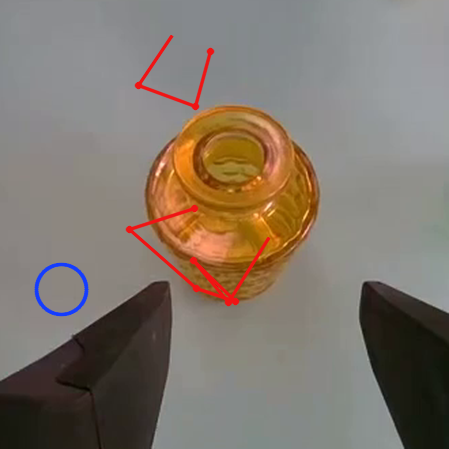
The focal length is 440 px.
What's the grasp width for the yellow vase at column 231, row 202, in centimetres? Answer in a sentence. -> The breadth of the yellow vase at column 231, row 202 is about 6.3 centimetres.
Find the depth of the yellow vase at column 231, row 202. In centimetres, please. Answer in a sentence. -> From the viewpoint of this photo, the yellow vase at column 231, row 202 is 15.6 centimetres away.
